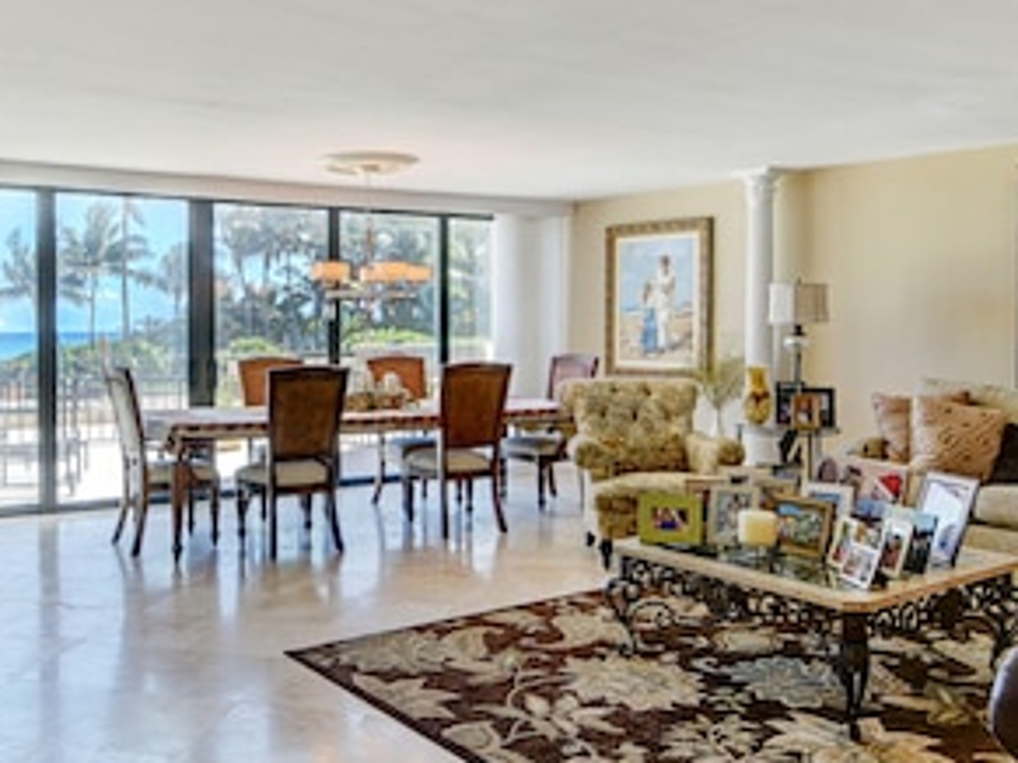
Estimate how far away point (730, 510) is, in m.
4.098
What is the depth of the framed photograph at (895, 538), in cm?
343.6
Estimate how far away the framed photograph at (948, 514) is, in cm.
358.6
